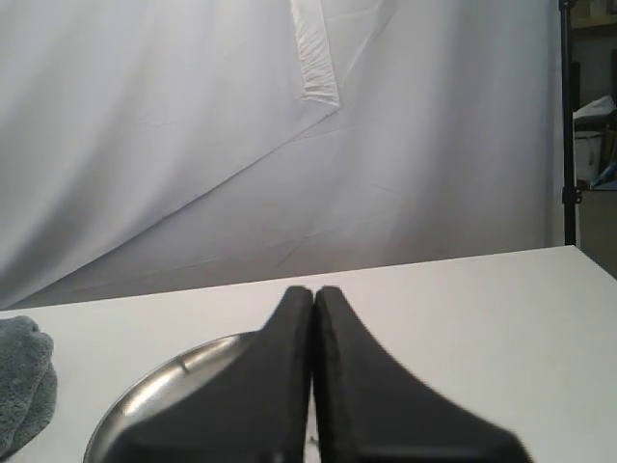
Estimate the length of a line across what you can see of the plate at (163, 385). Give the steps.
Actual size ≈ 18.3 cm
Opposite edges: (87, 444), (238, 334)
Size in pixels = √((238 - 87)² + (444 - 334)²) = 187 px
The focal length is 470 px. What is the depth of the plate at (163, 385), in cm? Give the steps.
Distance from the camera = focal length · actual size / size in pixels = 470 · 18.3 / 187 = 46.0 cm
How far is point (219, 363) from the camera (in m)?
0.52
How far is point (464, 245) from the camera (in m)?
1.20
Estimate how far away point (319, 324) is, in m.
0.10
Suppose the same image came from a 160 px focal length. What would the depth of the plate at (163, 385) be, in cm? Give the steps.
Distance from the camera = focal length · actual size / size in pixels = 160 · 18.3 / 187 = 15.7 cm
